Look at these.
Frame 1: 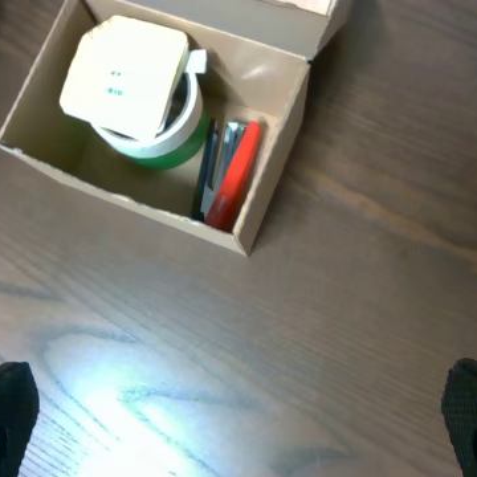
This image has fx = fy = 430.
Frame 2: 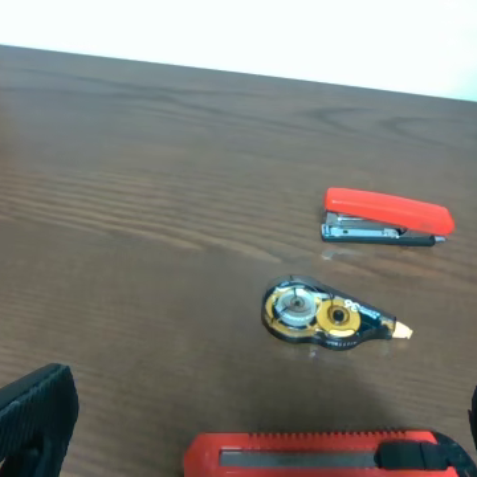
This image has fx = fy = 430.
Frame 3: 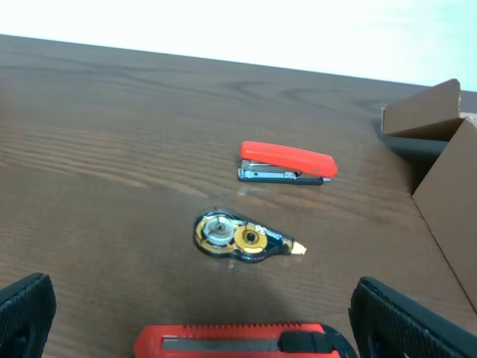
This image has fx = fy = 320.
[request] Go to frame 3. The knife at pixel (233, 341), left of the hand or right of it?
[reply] right
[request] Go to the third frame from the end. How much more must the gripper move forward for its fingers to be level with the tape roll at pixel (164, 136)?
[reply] 0.248 metres
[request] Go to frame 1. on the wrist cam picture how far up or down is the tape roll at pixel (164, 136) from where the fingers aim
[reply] up by 0.006 metres
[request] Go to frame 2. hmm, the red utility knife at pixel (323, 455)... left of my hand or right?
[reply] right
